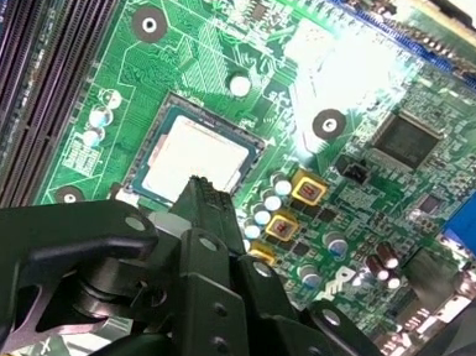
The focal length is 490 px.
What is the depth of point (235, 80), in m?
0.174
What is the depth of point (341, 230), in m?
0.207
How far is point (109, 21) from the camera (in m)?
0.168
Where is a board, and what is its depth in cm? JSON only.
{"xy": [309, 57], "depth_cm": 17.2}
